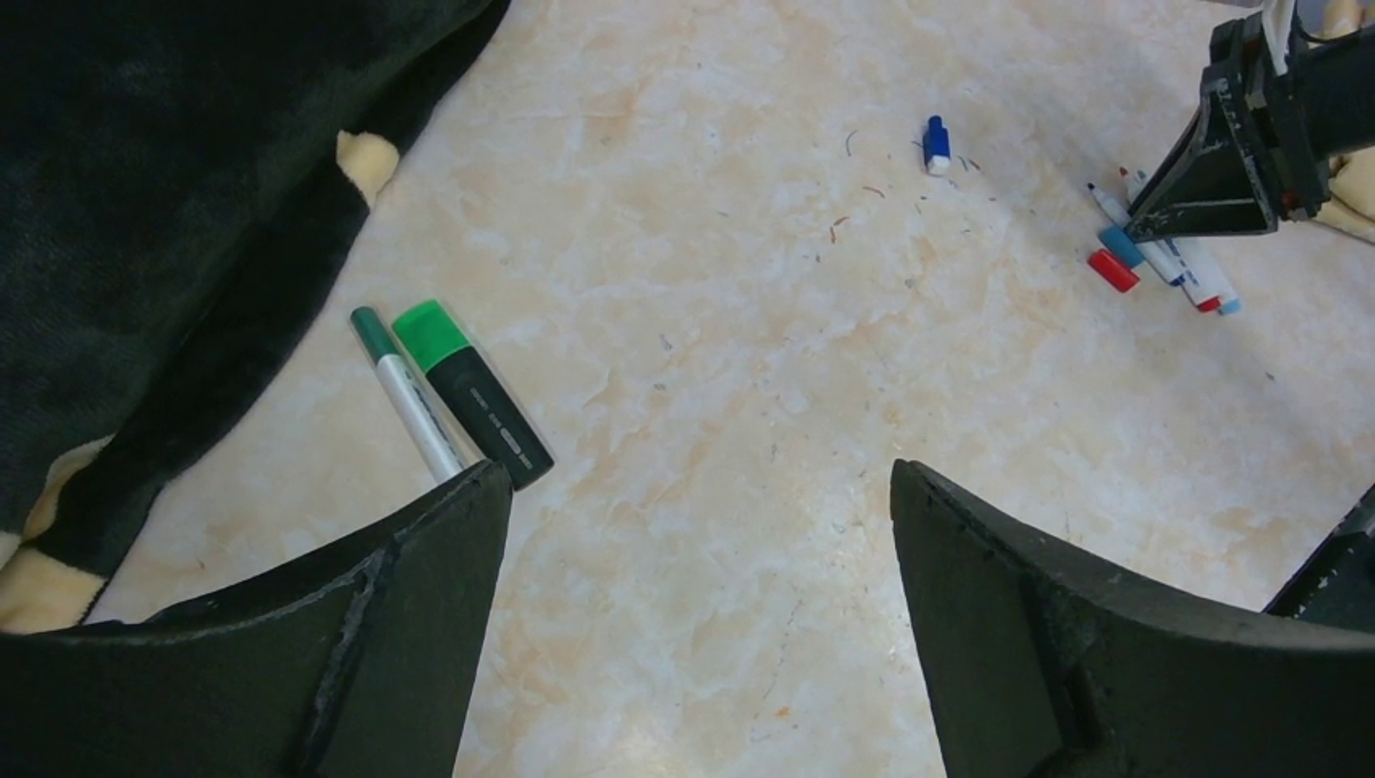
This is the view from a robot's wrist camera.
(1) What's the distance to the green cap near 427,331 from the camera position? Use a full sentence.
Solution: The camera sees the green cap near 427,331 at a depth of 13.6 inches.
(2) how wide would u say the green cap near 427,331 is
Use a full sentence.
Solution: To grasp the green cap near 427,331, the gripper must open about 1.0 inches.
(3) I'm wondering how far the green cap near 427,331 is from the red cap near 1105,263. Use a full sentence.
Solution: The actual distance between the red cap near 1105,263 and the green cap near 427,331 is close to 16.0 inches.
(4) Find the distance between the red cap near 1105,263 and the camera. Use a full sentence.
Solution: The red cap near 1105,263 lies at roughly 17.4 inches from the camera.
